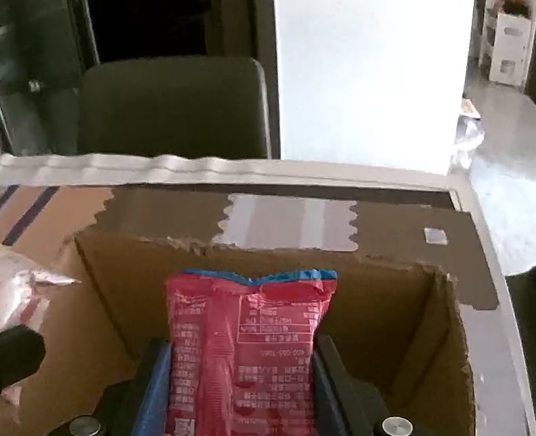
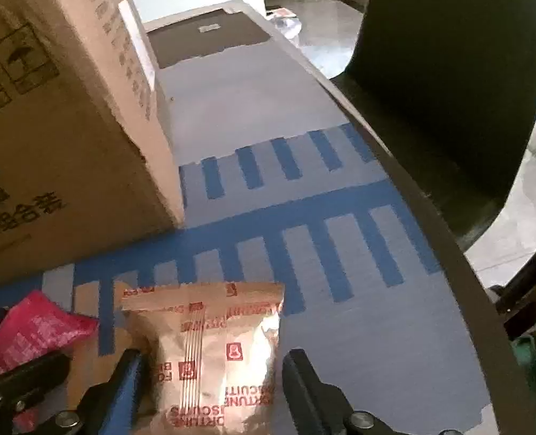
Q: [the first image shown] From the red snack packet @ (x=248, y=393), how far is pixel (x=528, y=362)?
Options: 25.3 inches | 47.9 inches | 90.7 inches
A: 25.3 inches
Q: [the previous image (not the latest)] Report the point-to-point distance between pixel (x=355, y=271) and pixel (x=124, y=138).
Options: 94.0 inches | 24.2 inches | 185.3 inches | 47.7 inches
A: 24.2 inches
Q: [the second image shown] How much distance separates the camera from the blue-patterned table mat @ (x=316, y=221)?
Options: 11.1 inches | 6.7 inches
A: 6.7 inches
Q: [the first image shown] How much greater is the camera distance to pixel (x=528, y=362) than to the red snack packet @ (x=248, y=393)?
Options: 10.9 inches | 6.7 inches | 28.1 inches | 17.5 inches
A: 17.5 inches
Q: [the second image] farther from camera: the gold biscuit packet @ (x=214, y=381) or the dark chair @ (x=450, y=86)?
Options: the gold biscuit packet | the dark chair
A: the dark chair
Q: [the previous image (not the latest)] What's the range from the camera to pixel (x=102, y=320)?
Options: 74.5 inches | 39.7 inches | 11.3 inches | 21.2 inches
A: 11.3 inches
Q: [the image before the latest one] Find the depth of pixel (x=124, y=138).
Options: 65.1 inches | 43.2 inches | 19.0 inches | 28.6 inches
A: 28.6 inches
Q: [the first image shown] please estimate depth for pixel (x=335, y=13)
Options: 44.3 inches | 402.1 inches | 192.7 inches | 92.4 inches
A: 44.3 inches
